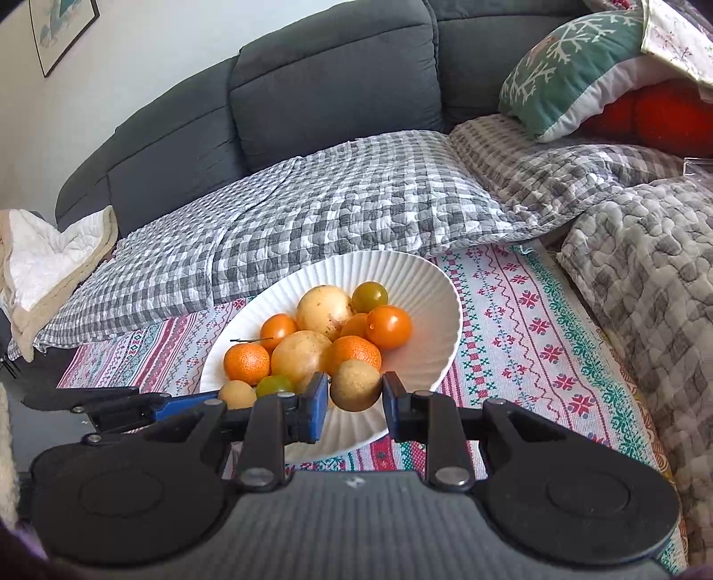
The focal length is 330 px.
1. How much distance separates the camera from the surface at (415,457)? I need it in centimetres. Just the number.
17.9
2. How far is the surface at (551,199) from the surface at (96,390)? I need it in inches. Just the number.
16.1
